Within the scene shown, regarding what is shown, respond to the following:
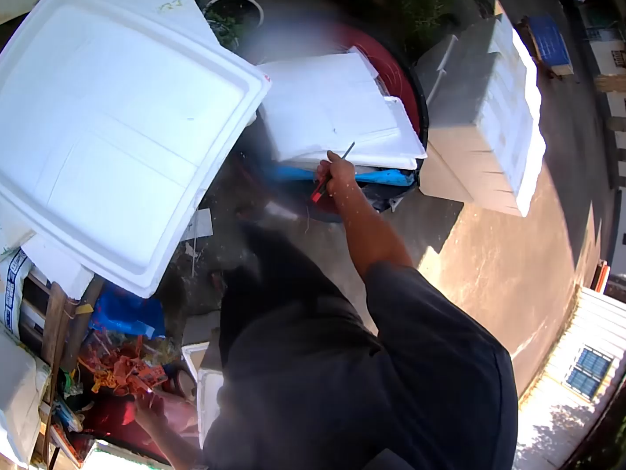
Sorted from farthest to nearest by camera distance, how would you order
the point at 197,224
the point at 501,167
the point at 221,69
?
the point at 197,224 → the point at 501,167 → the point at 221,69

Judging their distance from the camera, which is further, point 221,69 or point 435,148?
point 435,148

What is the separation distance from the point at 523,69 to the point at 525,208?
78.7cm

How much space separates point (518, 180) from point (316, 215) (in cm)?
87.0

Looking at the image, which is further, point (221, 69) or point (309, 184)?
point (309, 184)

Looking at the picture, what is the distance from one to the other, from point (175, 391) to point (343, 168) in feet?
4.425

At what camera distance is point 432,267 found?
5.832ft

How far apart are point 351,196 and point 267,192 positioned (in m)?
0.307

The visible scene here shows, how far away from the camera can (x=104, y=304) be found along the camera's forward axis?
0.507 metres

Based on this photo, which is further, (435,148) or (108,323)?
(435,148)

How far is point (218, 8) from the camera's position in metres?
0.779

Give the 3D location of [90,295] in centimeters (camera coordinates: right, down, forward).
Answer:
(-53.9, 15.9, 48.2)

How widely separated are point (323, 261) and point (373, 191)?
53.8cm

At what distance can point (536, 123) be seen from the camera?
0.867 meters

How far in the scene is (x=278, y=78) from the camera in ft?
2.302

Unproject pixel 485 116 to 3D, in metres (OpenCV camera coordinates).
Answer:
(0.602, -0.387, 0.714)

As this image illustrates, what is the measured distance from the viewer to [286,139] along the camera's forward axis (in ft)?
2.305

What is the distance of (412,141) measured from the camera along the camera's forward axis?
0.788 meters

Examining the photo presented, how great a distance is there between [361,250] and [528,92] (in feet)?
4.446

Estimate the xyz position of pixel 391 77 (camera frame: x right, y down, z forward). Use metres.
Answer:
(0.315, -0.591, 0.874)

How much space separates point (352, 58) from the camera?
782 mm

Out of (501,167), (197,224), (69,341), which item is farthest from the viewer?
(197,224)

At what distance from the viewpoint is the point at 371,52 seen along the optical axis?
85.1 cm
